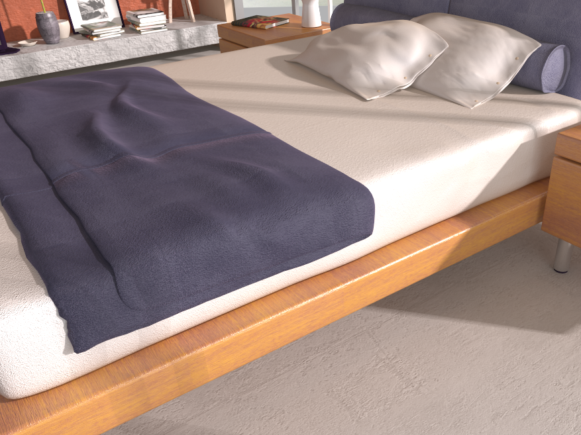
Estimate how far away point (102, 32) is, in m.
5.074
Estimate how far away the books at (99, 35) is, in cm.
510.6
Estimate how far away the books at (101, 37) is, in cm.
510.6
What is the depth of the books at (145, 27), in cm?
525.5
